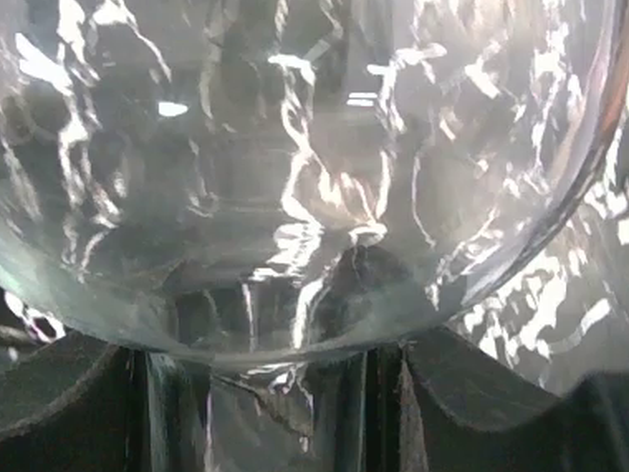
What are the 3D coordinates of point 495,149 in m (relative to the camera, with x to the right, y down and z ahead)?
(0.021, -0.010, 0.084)

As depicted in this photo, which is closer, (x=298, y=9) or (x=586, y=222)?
(x=298, y=9)

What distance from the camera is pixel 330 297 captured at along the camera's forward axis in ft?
0.284

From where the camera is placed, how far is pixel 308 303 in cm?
8.7

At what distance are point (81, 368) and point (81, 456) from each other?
1.6 cm

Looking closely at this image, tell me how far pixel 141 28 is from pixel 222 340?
0.126 ft

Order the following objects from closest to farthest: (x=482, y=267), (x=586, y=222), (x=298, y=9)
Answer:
(x=298, y=9) → (x=482, y=267) → (x=586, y=222)

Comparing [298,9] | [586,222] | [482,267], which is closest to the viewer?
[298,9]

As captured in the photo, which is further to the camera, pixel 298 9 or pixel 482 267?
pixel 482 267

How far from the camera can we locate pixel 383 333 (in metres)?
0.093

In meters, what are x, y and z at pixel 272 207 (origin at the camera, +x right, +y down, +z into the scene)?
(-0.005, -0.003, 0.080)

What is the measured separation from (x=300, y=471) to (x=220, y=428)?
0.046 feet

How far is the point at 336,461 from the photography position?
11.1 cm

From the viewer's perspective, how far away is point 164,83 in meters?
0.074

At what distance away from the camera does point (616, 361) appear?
0.362m

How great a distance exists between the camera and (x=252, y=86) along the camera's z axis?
74 millimetres

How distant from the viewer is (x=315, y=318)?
0.288 feet

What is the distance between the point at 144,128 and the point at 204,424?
1.93 inches

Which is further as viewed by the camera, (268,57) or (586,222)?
(586,222)

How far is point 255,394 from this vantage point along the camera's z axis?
0.103 meters

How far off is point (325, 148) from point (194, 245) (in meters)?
0.019

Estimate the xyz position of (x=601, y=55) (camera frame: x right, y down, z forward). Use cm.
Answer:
(3.5, -2.2, 8.7)
